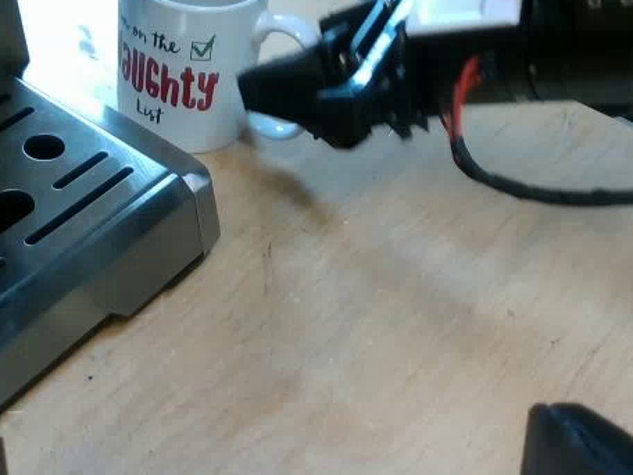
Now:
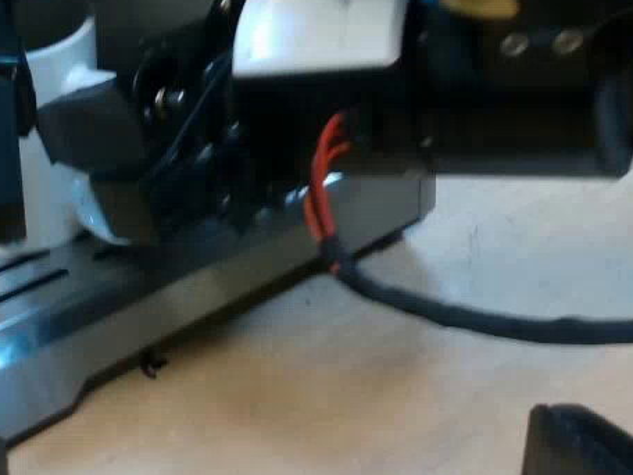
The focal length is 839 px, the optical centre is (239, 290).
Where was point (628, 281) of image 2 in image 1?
[429, 284]
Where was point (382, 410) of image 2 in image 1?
out of view
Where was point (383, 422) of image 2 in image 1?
out of view
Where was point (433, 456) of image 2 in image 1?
out of view
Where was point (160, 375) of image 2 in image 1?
out of view
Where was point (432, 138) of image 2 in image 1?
moved
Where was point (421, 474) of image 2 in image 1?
out of view
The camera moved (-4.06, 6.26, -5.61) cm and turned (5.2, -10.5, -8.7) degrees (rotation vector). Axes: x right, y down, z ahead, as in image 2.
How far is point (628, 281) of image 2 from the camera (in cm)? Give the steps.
In image 1: (429, 284)
Lens distortion: small
Corrected for the turn = (429, 284) rotated by (-5.2, 10.5, 8.7) degrees = (593, 405)
Disparity in y = 405 - 281 = 124 px
Pixels from centre = 405 - 290 = 115 px
Depth = (focal length * move down - pixels from centre * move ahead) / disparity = (839 * 6.26 - 115 * (-5.61)) / 124 = (5252.14 - (-645.15)) / 124 = 5897.29 / 124 = 47.6 cm
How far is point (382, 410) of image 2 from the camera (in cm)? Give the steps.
In image 1: out of view, so can't triangulate
Estimated depth: about 39.1 cm
